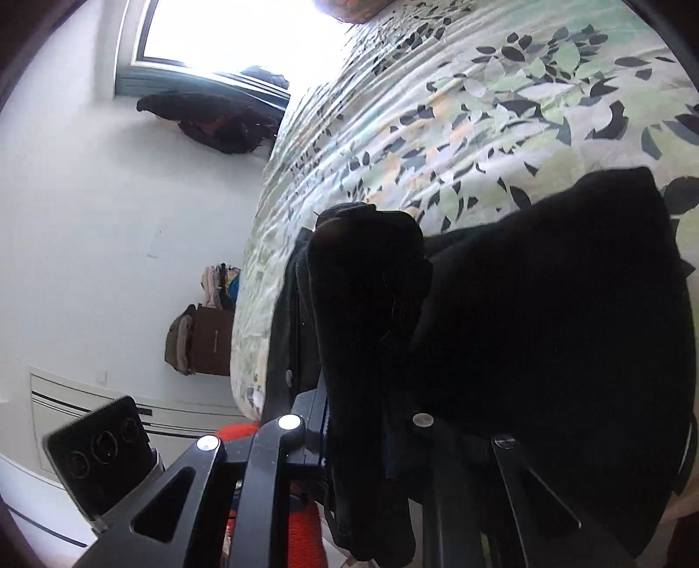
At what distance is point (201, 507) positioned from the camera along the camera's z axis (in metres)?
0.04

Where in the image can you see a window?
(227, 34)

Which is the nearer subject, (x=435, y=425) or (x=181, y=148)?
(x=435, y=425)

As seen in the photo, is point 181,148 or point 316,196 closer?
point 316,196

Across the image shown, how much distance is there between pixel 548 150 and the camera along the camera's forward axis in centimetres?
12.4

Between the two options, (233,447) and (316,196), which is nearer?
(233,447)

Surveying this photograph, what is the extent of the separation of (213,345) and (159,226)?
1.17 m

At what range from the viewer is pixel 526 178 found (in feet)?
0.45

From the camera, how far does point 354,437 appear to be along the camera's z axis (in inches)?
3.15

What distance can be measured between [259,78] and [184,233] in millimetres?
1971

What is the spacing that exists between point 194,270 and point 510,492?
2.27 m

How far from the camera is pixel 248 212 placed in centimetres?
223.8

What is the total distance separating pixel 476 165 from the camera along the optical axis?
0.574ft

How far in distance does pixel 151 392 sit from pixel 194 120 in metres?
2.35

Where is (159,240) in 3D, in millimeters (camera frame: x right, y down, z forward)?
(-1553, -491, 1714)

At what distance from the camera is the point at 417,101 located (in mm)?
262

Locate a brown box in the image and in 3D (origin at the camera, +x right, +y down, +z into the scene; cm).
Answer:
(209,341), at (-87.6, 24.5, 147.0)

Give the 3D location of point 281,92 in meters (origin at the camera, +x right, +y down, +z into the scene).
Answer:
(-0.778, -2.260, 2.201)

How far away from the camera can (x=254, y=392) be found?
18.49 inches
